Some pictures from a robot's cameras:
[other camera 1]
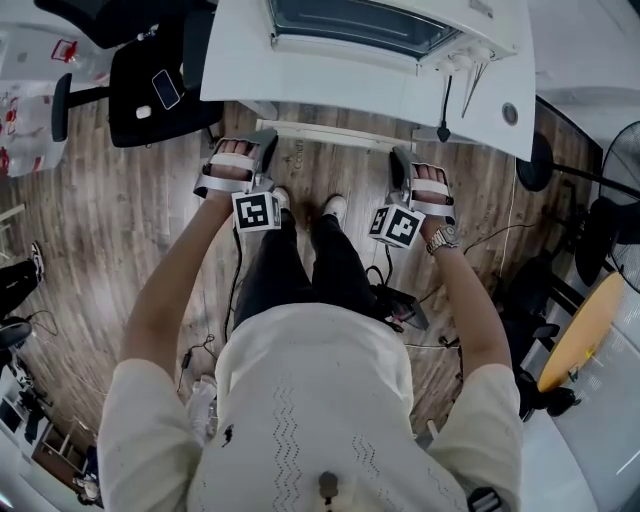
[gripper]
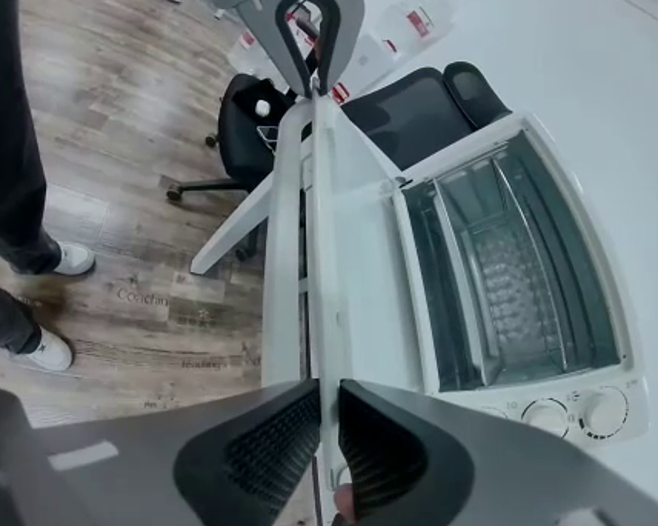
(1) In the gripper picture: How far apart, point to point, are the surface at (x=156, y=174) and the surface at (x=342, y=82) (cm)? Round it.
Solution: 119 cm
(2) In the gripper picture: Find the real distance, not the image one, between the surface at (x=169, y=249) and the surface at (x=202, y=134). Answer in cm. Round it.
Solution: 67 cm
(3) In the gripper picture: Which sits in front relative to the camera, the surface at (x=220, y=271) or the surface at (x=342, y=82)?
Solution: the surface at (x=220, y=271)
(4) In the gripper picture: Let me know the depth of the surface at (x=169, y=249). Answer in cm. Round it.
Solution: 81 cm
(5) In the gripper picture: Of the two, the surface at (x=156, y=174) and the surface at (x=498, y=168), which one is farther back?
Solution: the surface at (x=156, y=174)
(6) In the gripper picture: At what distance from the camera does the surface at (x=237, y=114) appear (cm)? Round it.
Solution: 66 cm
